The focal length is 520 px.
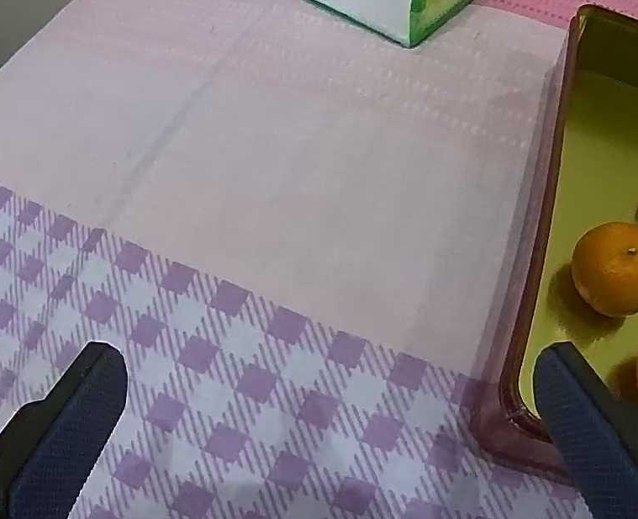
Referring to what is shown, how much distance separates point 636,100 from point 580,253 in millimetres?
145

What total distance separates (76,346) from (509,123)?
241 mm

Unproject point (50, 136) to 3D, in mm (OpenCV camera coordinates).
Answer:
(-158, -68, 269)

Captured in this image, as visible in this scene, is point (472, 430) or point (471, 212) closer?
point (472, 430)

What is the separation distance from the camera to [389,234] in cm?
23.0

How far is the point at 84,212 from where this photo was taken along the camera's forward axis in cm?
24.1

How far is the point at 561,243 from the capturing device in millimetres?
222

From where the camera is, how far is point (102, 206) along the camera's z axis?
0.242 meters

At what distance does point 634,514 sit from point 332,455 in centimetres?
13.2

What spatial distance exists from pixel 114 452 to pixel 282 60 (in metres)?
0.229

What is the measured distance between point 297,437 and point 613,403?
129 mm

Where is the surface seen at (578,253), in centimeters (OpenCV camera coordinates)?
(10.7, 0.0, 19.6)

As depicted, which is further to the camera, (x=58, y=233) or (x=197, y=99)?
(x=197, y=99)

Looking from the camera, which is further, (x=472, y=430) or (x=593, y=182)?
(x=593, y=182)

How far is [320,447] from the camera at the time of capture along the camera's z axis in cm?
18.6

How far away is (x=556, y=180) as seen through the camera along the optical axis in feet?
0.591

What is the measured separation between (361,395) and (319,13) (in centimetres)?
24.3

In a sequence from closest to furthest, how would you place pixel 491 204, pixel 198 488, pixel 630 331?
pixel 198 488, pixel 630 331, pixel 491 204

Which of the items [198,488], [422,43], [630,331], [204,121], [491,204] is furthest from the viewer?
[422,43]

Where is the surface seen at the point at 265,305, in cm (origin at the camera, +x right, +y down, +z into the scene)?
(-2.2, 1.9, 21.4)

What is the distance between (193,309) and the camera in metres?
0.213

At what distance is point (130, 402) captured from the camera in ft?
0.633

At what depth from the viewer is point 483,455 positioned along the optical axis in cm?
18.1
